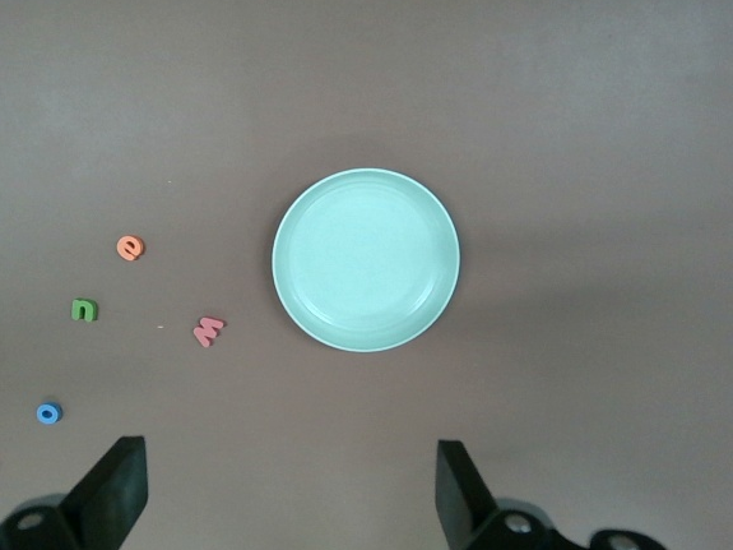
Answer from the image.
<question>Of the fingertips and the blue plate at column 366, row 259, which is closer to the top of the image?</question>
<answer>the blue plate at column 366, row 259</answer>
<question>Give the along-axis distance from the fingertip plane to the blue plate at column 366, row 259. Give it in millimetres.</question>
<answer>384</answer>
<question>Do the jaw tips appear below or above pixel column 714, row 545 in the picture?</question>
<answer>above</answer>
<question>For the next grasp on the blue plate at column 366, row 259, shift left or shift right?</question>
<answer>right</answer>
